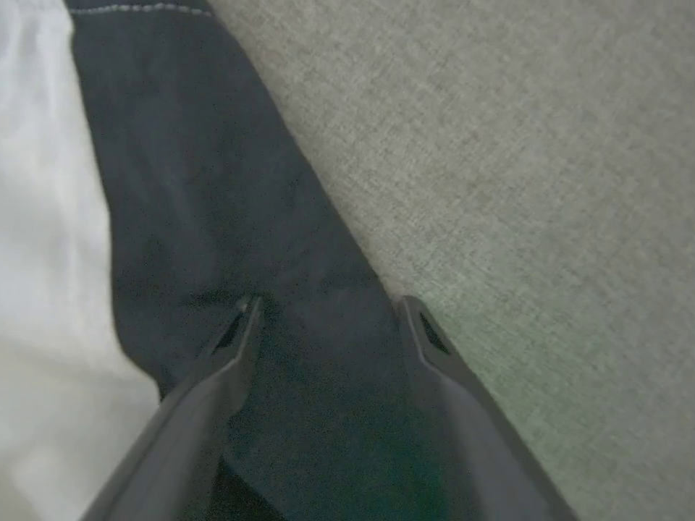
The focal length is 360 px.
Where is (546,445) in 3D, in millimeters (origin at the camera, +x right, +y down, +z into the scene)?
(58, 54, 105)

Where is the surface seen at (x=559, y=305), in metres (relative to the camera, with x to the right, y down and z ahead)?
(0.059, 0.013, 0.102)

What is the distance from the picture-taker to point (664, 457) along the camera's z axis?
0.11m

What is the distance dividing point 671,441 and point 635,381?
2.5 centimetres

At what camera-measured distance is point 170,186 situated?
9.3 cm

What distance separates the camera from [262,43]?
9.2cm

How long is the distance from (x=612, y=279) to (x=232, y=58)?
121 millimetres

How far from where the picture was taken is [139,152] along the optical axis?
93mm

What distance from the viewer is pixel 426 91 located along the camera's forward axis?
9.6 centimetres

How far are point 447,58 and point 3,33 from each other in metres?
0.12

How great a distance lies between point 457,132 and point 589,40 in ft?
0.15

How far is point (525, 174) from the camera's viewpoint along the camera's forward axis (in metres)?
0.10

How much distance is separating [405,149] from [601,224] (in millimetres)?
59

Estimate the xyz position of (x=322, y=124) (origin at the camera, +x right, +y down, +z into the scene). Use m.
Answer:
(-0.007, -0.036, 0.096)

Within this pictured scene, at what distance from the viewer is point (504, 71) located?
9.7 cm

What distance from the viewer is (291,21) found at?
92 millimetres

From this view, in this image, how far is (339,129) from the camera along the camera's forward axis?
96mm

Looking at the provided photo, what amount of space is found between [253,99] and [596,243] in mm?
102
